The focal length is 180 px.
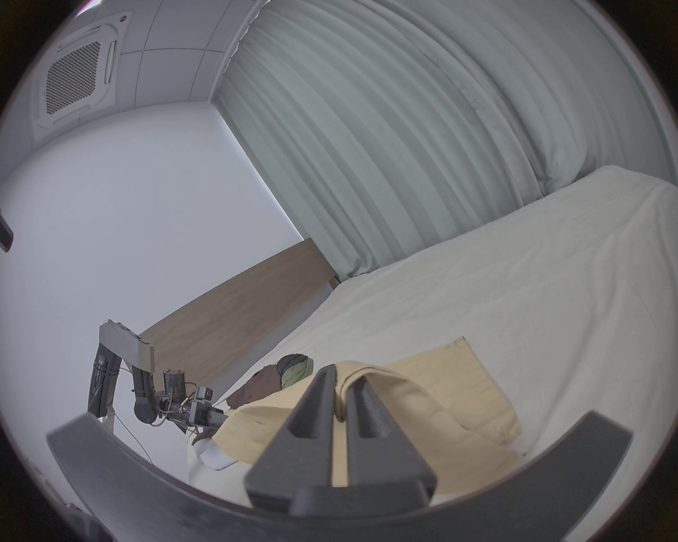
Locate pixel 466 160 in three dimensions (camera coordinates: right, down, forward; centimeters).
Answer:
(66.4, -57.9, 72.7)

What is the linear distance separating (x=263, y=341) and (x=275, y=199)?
3.863ft

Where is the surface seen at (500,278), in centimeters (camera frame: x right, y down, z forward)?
(44.1, 1.7, 39.1)

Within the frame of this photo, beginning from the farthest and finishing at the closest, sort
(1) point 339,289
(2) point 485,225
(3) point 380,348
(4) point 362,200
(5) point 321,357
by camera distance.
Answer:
(1) point 339,289, (4) point 362,200, (2) point 485,225, (5) point 321,357, (3) point 380,348

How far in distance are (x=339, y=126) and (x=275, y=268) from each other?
40.97 inches

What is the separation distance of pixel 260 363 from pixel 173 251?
85.1 centimetres

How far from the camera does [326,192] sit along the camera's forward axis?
1.267 meters

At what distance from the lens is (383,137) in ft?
2.848

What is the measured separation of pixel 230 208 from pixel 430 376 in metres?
1.508

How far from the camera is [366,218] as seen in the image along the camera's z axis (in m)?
1.222

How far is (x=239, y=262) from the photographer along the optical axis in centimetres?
115.4

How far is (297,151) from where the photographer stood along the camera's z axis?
3.938 ft

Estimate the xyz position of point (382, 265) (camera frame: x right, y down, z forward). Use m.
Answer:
(0.330, -0.049, 1.303)

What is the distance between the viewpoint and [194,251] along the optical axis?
3.192 feet

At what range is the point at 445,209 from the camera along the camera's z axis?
2.974 feet

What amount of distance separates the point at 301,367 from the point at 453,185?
109.0 centimetres

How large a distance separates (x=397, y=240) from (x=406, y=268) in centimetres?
26.9

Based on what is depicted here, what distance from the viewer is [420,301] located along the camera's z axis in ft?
1.878

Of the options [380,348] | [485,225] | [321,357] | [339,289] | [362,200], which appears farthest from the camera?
[339,289]

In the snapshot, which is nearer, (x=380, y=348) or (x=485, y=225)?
(x=380, y=348)

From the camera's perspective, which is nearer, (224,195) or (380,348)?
(380,348)

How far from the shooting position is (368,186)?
3.494 feet

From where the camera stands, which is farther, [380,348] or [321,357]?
[321,357]
